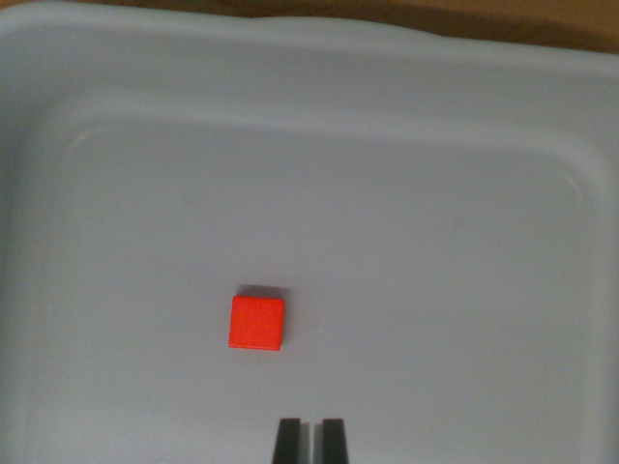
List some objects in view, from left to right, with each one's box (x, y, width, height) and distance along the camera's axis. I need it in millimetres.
1. gray plastic tray: [0, 5, 619, 459]; 531 mm
2. red cube: [228, 296, 56, 55]; 506 mm

